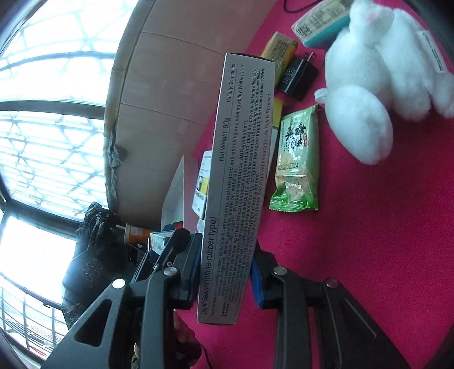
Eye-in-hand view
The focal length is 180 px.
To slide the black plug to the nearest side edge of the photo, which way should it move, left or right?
right
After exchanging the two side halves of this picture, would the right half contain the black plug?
no
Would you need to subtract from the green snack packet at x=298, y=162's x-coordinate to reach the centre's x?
yes
